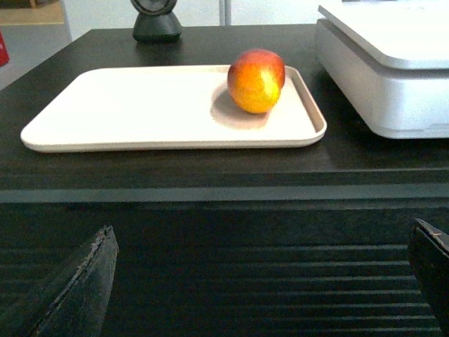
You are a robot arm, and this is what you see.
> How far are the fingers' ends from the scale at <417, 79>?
About 258 millimetres
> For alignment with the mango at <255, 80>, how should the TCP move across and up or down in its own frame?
Right 22 millimetres / down 59 millimetres
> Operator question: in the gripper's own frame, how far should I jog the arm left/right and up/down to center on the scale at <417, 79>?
Right 148 millimetres / down 31 millimetres
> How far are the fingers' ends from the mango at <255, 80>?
About 292 millimetres
